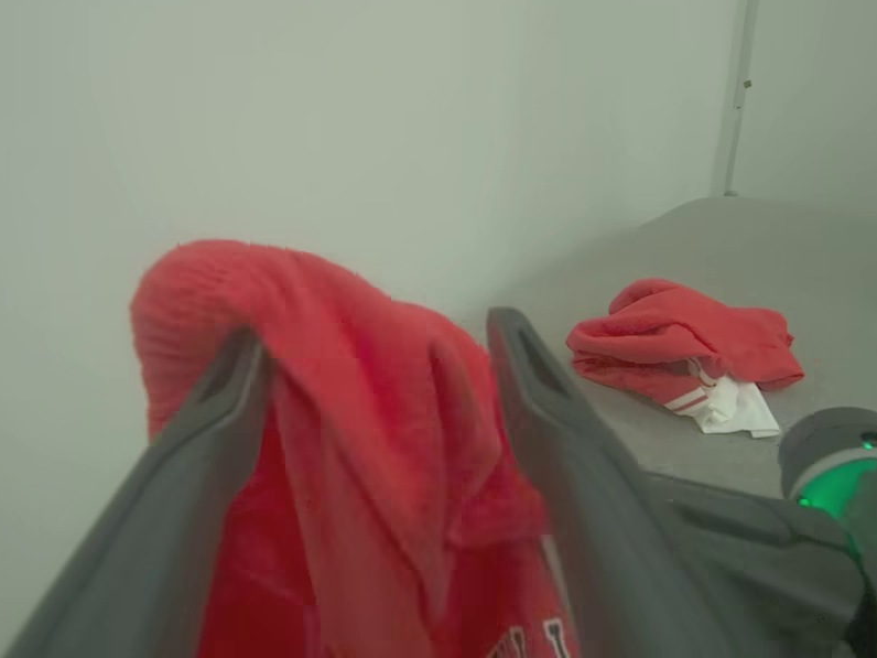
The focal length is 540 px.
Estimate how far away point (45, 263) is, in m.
0.474
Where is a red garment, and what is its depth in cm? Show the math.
Pixel: (668, 329)
Opposite edges: (587, 320), (798, 379)
Size in the image = sqrt((798 - 587)**2 + (379 - 320)**2) = 219 px
True size ~ 19.4 cm
Depth = focal length * true size / size in the image = 540 * 19.4 / 219 = 47.8 cm
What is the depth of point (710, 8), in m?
1.172
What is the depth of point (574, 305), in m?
0.716
